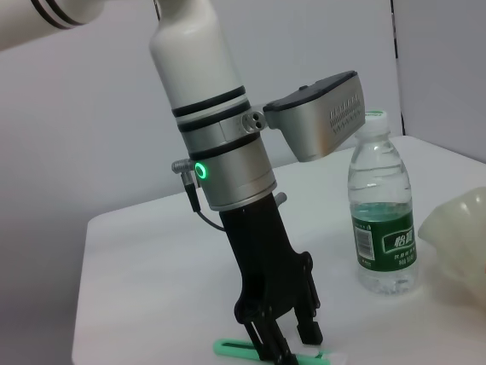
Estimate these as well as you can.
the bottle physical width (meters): 0.058
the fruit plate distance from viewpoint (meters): 0.549
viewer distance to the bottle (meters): 0.479
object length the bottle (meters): 0.180
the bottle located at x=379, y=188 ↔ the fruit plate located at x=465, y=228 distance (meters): 0.133
